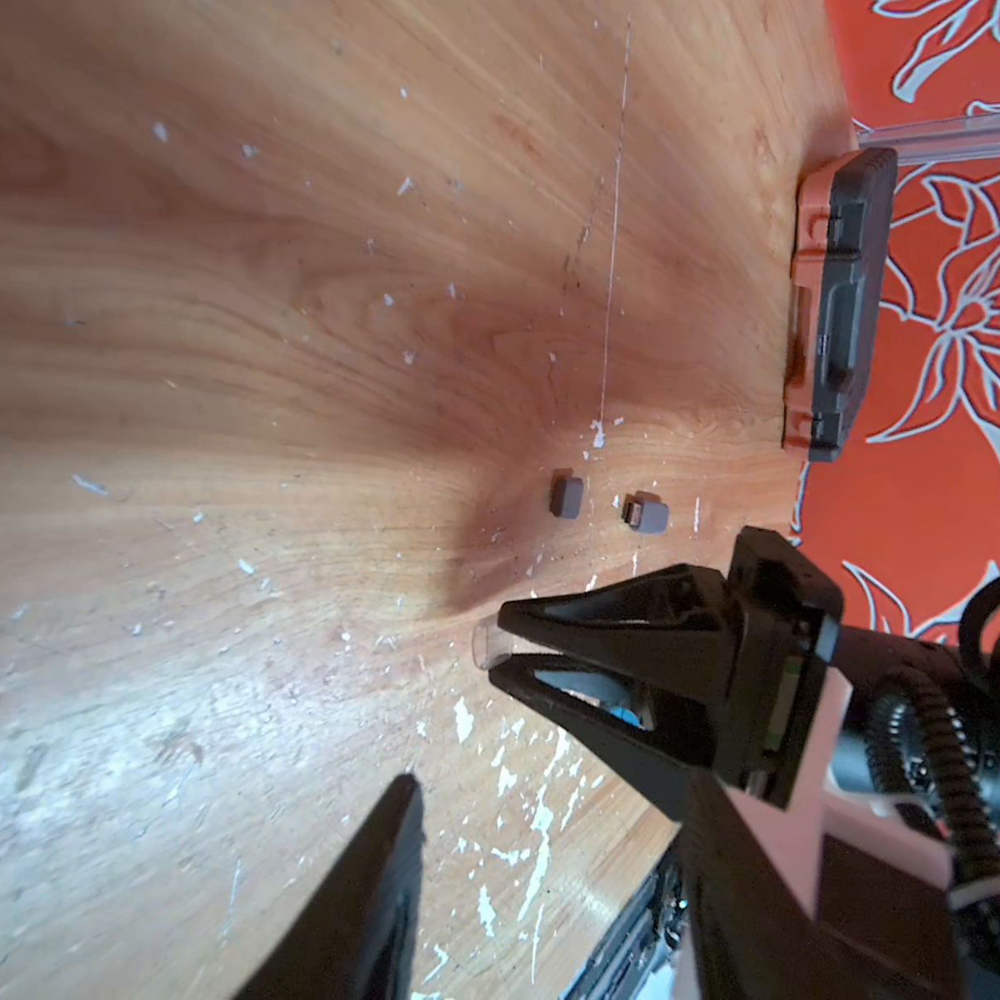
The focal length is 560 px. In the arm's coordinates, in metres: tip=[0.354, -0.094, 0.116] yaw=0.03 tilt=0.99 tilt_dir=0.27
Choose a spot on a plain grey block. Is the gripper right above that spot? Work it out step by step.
Plain grey block: at (567, 495)
Going straight down, the gripper lands at: (249, 633)
Offset right in the image ≈ 0.140 m
Offset up in the image ≈ 0.003 m
Image right, in the arm's axes = (cos(yaw), sin(yaw)) = (cos(0.03), sin(0.03)) = (1.000, 0.030)
Image up, in the arm's axes = (-sin(yaw), cos(yaw)) = (-0.030, 1.000)
Move = offset right × image right + offset up × image up = 0.140 × (1.000, 0.030) + 0.003 × (-0.030, 1.000) = (0.140, 0.007) m
Goal = tip + move = (0.354, -0.094) + (0.140, 0.007) = (0.494, -0.087) m
Distance to move = √(0.140² + 0.007²) = 0.140 m
Lined up (within 0.02 m)? 0.140 ≥ 0.02, so no
